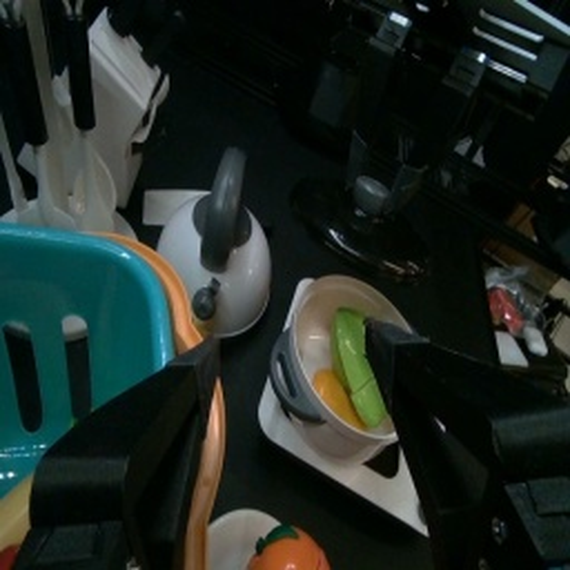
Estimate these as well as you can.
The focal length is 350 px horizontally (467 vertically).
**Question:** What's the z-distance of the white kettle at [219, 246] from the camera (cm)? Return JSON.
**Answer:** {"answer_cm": 28.2}

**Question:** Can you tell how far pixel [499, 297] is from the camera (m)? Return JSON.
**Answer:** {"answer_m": 0.814}

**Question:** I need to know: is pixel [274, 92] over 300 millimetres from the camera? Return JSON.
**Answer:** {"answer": true}

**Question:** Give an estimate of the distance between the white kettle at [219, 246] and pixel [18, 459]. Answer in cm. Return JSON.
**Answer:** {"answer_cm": 17.9}

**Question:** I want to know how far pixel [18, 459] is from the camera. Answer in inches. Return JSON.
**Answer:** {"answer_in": 9.4}

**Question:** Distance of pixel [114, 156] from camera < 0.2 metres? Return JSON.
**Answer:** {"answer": false}

